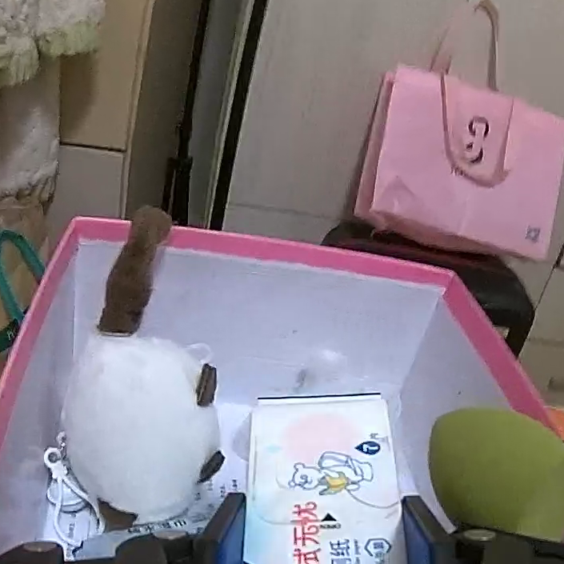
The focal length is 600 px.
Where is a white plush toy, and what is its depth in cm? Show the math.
Pixel: (142, 426)
Edge pixels: (125, 244), (150, 520)
Size in the image = √((150 - 125)² + (520 - 244)²) = 277 px
Actual size ≈ 11.7 cm
Distance from the camera = focal length × actual size / size in the image = 600 × 11.7 / 277 = 25.3 cm
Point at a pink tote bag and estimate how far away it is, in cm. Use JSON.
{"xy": [462, 169], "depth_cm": 88.1}
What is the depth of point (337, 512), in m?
0.145
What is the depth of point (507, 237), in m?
0.914
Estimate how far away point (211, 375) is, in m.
0.258
